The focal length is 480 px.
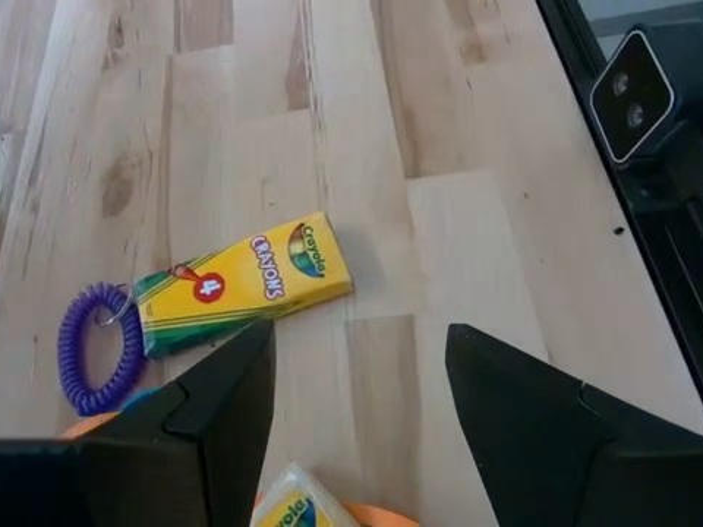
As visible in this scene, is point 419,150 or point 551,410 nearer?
point 551,410

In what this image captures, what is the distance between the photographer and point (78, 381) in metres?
0.205

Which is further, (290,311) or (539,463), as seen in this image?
(290,311)

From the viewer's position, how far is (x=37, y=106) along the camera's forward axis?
28.7cm

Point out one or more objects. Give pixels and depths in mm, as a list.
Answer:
- crayon box (243,286): 210 mm

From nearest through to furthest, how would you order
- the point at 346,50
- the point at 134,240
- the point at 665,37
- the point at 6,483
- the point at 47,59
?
1. the point at 6,483
2. the point at 665,37
3. the point at 134,240
4. the point at 346,50
5. the point at 47,59

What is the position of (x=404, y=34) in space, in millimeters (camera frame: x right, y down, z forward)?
(31, -137, 287)

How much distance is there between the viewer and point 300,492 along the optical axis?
0.561 feet

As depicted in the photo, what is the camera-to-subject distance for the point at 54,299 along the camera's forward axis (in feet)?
0.749

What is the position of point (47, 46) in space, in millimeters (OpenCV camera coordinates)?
(-210, -150, 311)

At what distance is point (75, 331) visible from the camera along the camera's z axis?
0.703ft

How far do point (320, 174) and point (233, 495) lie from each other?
195mm

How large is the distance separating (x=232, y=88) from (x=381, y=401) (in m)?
0.200

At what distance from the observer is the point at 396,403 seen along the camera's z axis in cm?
19.7

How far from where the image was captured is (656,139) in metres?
0.204

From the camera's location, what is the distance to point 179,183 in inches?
9.94

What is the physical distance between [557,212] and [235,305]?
155mm
